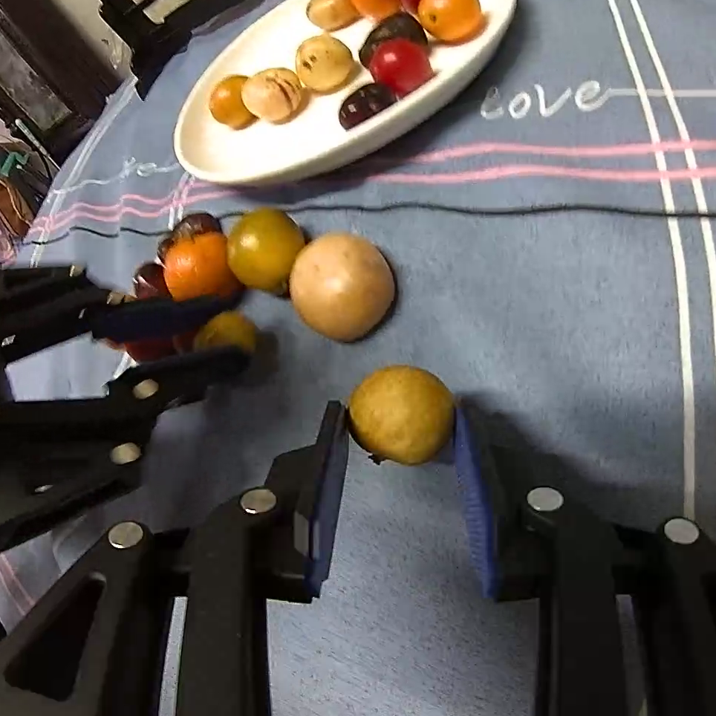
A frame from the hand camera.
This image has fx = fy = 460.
Query: Estimate the width of the large tan round fruit at (399,411): is it below 4 centimetres?
a. No
b. Yes
Result: b
Query: Keeping the blue cloth at (700,234) where it is, which way must the large tan round fruit at (399,411) be moved to reach it, right or left?
a. left
b. right
Result: b
Query: Which vertical direction in the frame gets the blue cloth at (700,234) over to the black framed stand at (155,43)?
a. up
b. down
Result: a
Query: Someone wants to drag the blue cloth at (700,234) to the white plate at (233,160). Do they drag it right or left in the picture?
a. right
b. left
Result: b
Query: If you start at the black framed stand at (155,43) and move toward the large tan round fruit at (399,411) in the picture, do you go down or up?
a. down
b. up
Result: a
Query: For horizontal centring in the photo, must the black framed stand at (155,43) travel left or right?
a. left
b. right
Result: b
